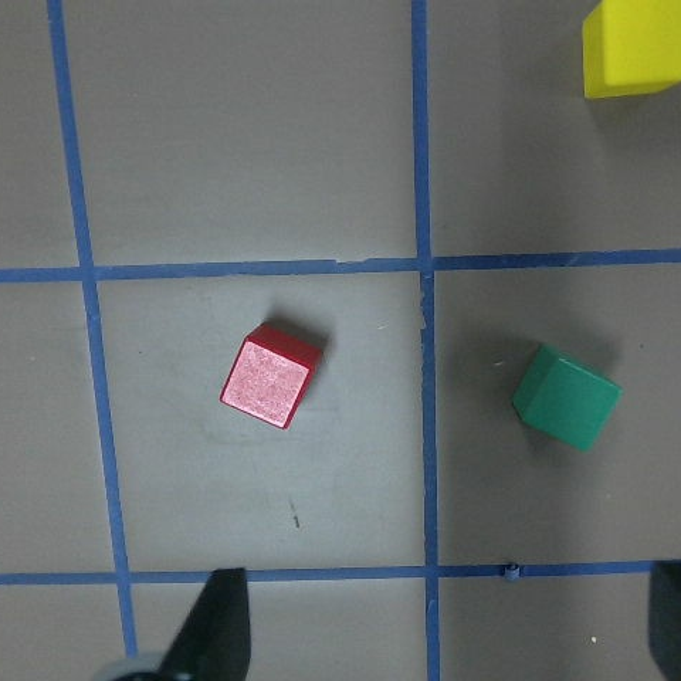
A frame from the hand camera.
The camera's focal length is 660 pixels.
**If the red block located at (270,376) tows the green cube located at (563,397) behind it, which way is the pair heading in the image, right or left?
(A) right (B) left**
(B) left

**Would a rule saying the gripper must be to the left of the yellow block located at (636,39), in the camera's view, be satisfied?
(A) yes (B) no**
(A) yes

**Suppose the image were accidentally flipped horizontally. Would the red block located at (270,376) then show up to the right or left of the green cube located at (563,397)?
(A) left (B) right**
(B) right

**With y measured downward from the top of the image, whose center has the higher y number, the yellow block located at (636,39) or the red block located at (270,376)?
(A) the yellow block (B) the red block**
(B) the red block

